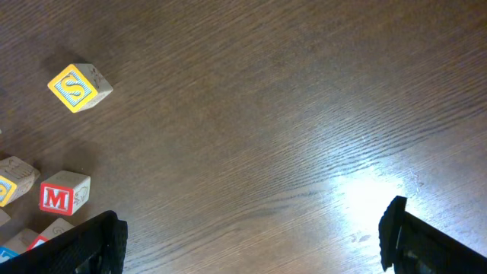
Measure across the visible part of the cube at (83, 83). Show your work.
Physical span ≈ 4.0 cm
Edge pixels: (62, 102), (97, 71)
Span in the image = √((97 − 62)² + (102 − 71)²) = 47 px
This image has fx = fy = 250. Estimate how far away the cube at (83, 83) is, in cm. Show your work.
Depth = focal length × physical span ÷ span in the image = 250 × 4.0 ÷ 47 = 21.3 cm
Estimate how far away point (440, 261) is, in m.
0.066
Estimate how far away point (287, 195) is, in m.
0.278
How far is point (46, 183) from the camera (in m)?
0.229
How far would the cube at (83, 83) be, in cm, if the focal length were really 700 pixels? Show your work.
Depth = focal length × physical span ÷ span in the image = 700 × 4.0 ÷ 47 = 59.6 cm
